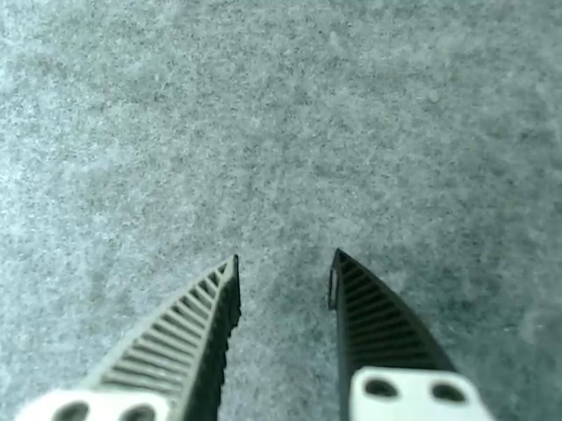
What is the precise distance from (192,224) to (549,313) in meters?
0.117

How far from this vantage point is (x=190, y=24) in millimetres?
153

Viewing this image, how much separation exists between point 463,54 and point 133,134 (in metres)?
0.122

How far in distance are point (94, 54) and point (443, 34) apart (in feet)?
0.431

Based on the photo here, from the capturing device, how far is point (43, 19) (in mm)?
160

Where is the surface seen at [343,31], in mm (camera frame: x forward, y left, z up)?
(147, -23, 67)

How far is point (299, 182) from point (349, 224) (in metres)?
0.023

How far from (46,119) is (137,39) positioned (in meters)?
0.047

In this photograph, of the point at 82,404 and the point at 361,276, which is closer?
the point at 82,404

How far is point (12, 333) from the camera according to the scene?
0.136m

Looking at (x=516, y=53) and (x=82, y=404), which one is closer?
(x=82, y=404)

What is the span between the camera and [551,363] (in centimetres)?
11.8

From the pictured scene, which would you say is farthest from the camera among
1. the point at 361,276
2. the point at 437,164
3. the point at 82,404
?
the point at 437,164

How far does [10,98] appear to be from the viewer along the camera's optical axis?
15.6 cm

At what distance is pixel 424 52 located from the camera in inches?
5.63

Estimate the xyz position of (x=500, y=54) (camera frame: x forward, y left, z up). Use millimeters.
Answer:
(140, -77, 56)

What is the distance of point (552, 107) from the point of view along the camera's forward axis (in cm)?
13.4

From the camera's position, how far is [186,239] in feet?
0.453

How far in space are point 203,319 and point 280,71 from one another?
0.094 meters

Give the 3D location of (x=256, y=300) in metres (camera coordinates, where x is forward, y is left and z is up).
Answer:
(0.131, 0.008, -0.029)

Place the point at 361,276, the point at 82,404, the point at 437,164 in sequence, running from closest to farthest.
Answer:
the point at 82,404 → the point at 361,276 → the point at 437,164

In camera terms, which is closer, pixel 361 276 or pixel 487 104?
pixel 361 276

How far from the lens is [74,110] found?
15.2 cm
